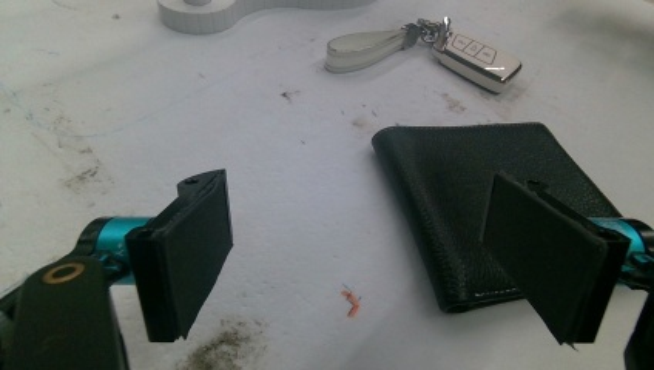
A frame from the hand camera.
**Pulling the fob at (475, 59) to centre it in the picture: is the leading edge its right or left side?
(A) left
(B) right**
(A)

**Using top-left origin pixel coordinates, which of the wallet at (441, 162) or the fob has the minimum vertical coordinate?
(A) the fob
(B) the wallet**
(A)

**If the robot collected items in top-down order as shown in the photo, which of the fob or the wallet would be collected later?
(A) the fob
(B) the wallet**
(B)

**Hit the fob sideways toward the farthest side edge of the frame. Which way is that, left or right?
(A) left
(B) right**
(A)

